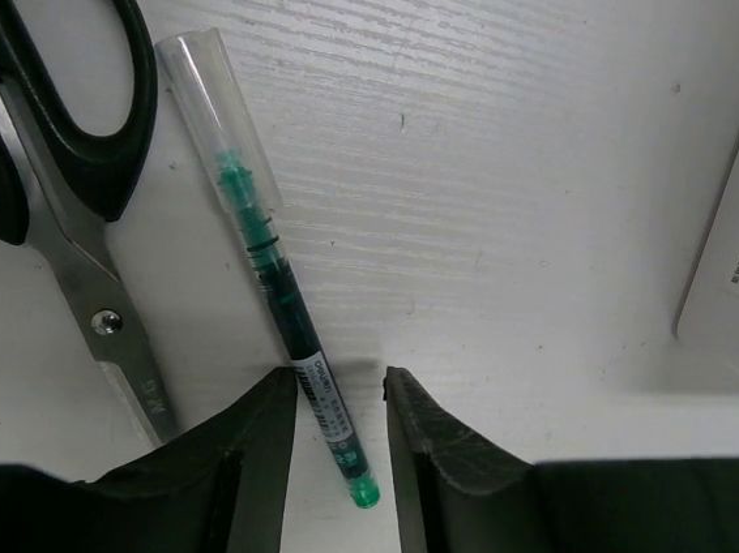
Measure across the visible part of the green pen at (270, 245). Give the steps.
True size ≈ 14.5 cm
Edge pixels: (183, 34), (376, 503)
Size in pixels = √((376 - 183)² + (503 - 34)²) = 507 px
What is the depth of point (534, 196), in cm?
15.0
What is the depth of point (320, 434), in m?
0.16
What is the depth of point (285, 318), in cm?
13.7
